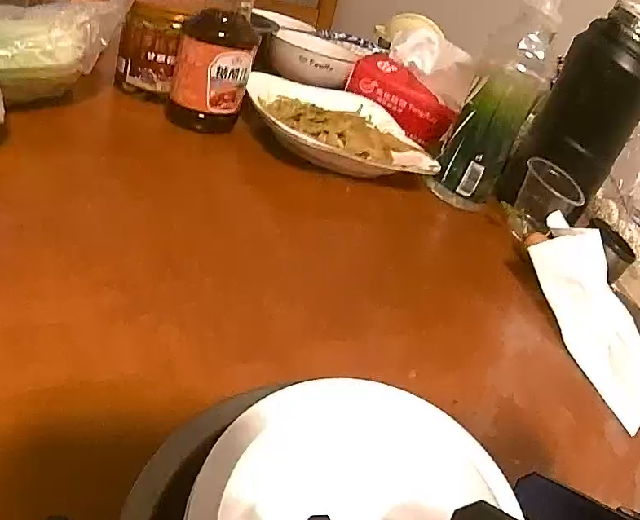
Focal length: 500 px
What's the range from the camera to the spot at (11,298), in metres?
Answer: Around 0.201 metres.
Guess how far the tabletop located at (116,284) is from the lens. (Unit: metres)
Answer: 0.233 metres, roughly.
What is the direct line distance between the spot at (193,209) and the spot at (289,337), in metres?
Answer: Close to 0.111 metres.
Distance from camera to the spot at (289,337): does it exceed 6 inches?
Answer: Yes
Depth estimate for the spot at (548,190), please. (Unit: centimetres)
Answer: Somewhere near 44.5 centimetres.
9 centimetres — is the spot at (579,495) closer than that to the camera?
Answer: No
